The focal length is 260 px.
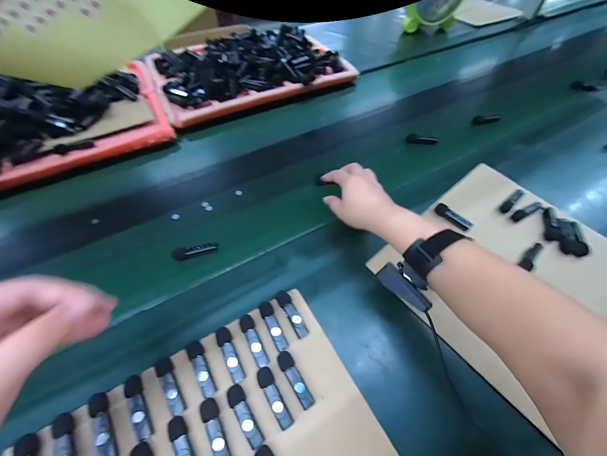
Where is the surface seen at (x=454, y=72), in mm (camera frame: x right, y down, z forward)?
(629, -649, 1106)

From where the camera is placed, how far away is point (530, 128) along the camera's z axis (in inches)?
23.69

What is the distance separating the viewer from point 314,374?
1.066ft

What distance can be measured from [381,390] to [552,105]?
83.7cm

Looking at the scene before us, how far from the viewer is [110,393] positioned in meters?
0.304

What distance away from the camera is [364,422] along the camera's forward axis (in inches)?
11.85

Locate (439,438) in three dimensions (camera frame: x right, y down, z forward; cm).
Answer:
(14.7, 22.8, 28.6)

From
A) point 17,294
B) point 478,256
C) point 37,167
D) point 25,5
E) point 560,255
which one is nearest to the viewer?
point 25,5

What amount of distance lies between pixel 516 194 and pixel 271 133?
57.1cm

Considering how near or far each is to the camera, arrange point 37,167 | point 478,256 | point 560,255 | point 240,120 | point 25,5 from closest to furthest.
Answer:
point 25,5, point 478,256, point 560,255, point 37,167, point 240,120

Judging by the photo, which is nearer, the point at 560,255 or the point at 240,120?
the point at 560,255

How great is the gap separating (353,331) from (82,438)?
0.317 meters

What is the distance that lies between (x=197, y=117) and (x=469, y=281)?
0.594 metres

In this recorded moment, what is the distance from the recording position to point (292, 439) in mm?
289

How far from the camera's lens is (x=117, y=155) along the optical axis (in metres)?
0.527

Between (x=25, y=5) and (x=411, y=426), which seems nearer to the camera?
(x=25, y=5)

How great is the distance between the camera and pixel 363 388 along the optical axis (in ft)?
1.058

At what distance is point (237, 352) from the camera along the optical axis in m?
0.329

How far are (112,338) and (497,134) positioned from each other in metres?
0.810

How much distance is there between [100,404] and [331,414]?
259mm

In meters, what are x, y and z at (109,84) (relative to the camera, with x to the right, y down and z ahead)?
(-0.417, -0.308, 0.570)

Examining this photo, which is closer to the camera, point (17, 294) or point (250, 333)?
point (17, 294)

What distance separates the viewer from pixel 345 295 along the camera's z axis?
0.380 m
